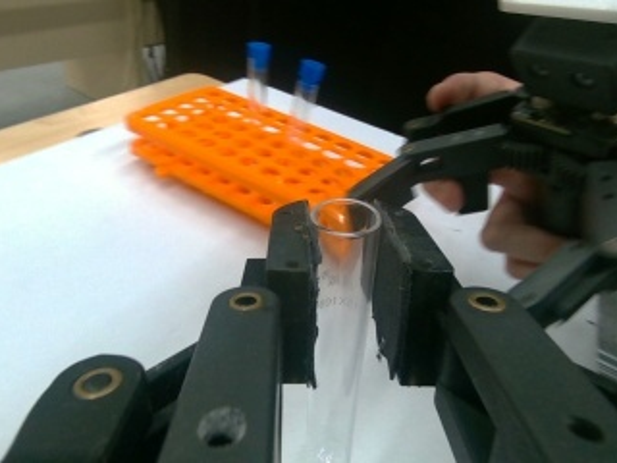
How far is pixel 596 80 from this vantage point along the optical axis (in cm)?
15.2

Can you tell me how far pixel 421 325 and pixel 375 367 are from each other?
0.200m

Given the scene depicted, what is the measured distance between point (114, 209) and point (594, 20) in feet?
1.092

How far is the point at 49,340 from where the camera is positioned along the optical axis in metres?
0.243

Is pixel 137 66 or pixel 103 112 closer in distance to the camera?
pixel 103 112

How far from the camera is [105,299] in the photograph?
0.894ft

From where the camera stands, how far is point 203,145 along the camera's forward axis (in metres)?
0.364

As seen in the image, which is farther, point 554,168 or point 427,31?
point 427,31

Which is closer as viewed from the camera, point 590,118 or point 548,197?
point 590,118

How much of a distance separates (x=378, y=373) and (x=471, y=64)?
0.917 m

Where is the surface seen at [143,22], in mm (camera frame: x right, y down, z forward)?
(-657, -833, 1638)

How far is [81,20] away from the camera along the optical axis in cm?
148.1

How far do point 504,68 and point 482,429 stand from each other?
40.88 inches

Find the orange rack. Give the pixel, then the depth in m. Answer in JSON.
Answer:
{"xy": [255, 161], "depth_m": 0.350}

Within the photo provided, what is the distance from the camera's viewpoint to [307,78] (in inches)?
12.22

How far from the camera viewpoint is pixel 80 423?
52 mm

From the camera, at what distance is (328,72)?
1215mm

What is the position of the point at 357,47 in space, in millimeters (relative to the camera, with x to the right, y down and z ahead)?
(131, -495, 1127)
